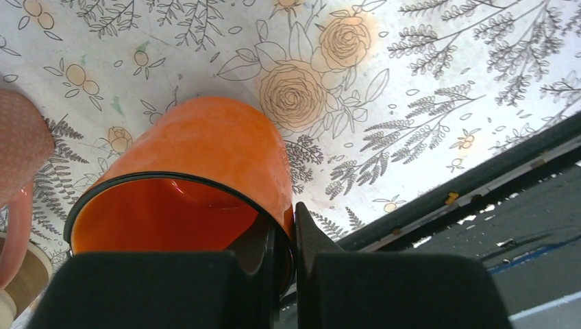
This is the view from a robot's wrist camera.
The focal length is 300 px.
Measured from the camera, is the spot at pixel (240, 184) farther than the spot at pixel (108, 40)? (Y/N)
Answer:
N
Out of the spot at pixel (120, 236) and the spot at pixel (149, 271), which one is the farther away?
Answer:
spot at pixel (120, 236)
Estimate depth: the spot at pixel (136, 148). (Unit: millimeters)
Answer:
115
Depth reading at the spot at pixel (325, 149)? (Unit: millimeters)
Answer:
189
